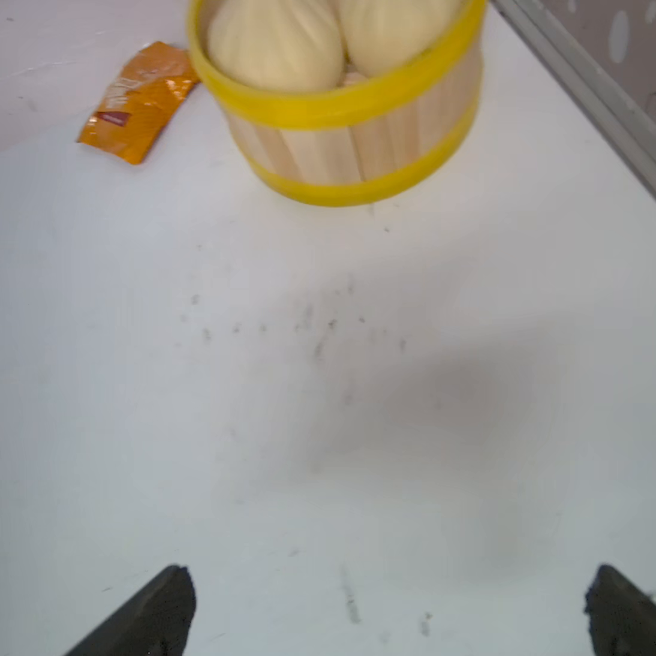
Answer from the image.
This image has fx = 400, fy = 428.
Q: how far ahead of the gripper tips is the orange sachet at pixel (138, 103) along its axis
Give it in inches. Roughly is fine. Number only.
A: 10
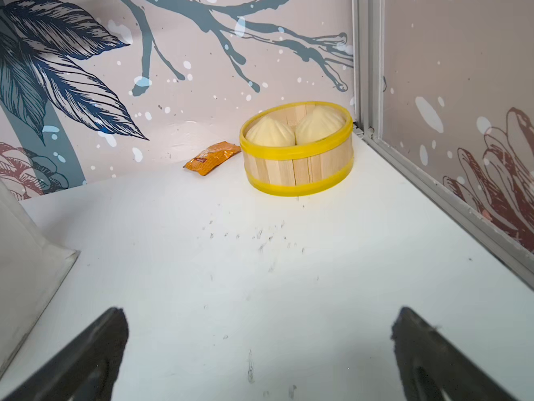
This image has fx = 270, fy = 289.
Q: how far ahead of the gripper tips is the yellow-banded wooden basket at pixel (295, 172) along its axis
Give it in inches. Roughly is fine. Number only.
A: 10
